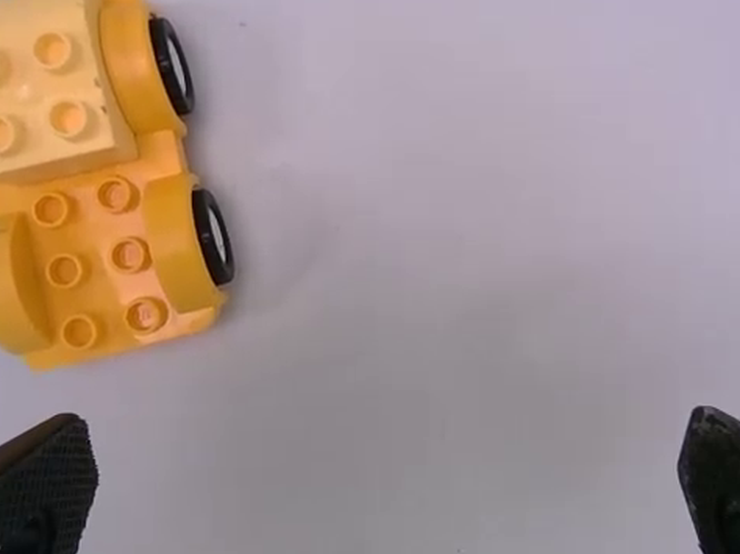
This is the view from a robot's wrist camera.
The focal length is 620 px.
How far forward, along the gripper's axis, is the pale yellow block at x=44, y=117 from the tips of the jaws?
Around 6.5 centimeters
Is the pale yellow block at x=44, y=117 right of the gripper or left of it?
Left
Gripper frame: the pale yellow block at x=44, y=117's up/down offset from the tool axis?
3.4 centimeters up
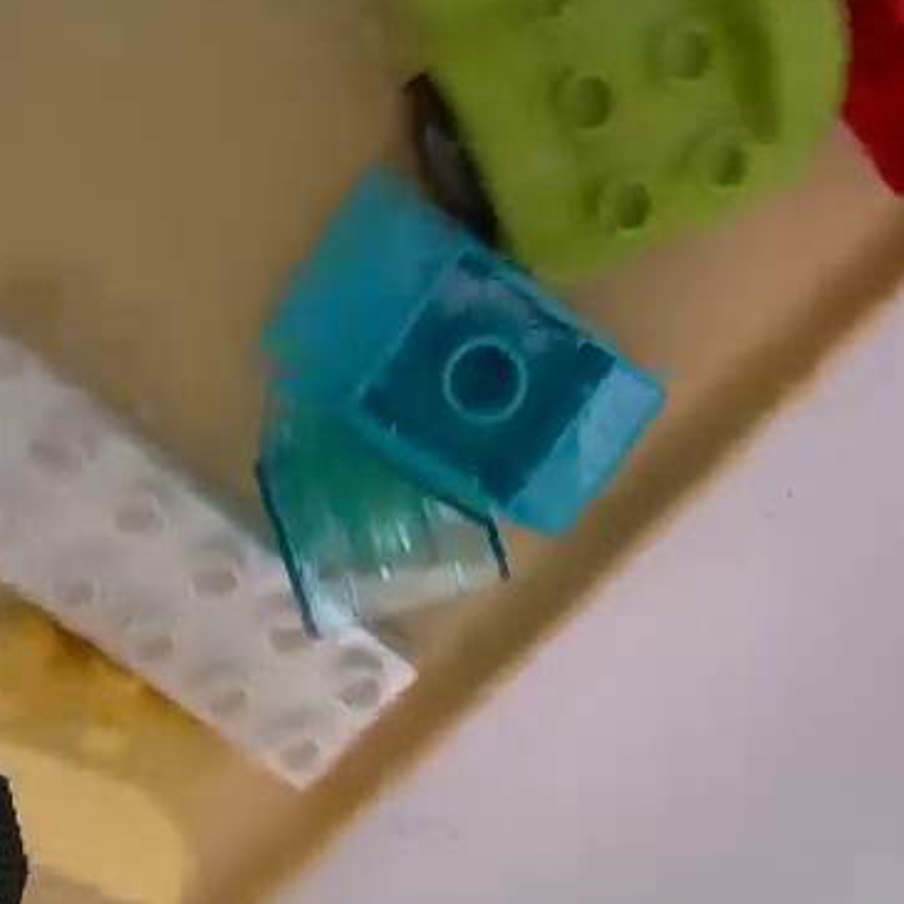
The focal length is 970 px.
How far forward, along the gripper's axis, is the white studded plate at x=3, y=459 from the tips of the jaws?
Around 6.9 centimeters
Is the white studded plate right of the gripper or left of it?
Left
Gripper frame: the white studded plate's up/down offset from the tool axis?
0.6 centimeters up
